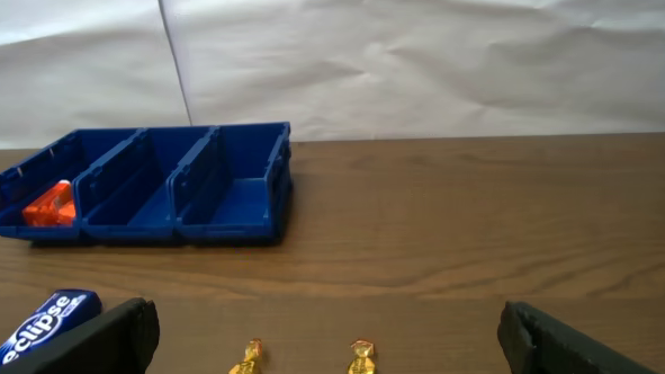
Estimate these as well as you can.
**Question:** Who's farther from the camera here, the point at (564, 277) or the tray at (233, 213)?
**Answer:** The farther one is the tray at (233, 213).

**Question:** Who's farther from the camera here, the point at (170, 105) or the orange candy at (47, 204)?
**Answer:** The farther one is the point at (170, 105).

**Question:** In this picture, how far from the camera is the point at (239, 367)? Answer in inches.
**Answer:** About 10.0 inches from the camera.

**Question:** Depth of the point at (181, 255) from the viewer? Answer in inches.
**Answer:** 15.1 inches.

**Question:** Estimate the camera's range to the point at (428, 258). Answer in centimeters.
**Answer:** I'd say 36.0 centimeters.

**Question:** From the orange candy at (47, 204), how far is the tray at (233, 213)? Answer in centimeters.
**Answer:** Straight line: 19.9 centimeters.

